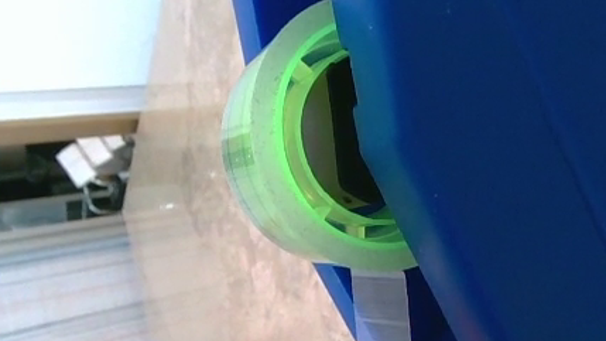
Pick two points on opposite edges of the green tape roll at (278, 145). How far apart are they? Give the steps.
Real size ≈ 3.3 cm
Edges: (265, 48), (335, 263)
Size in the image = √((335 − 265)² + (263 − 48)²) = 226 px
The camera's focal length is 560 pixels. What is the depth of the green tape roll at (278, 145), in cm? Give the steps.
Distance = focal length × real size / size in the image = 560 × 3.3 / 226 = 8.2 cm
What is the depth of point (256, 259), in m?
0.346
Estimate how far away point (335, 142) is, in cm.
8.2
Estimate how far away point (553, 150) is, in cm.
8.0
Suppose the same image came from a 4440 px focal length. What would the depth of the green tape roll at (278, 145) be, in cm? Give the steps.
Distance = focal length × real size / size in the image = 4440 × 3.3 / 226 = 64.8 cm
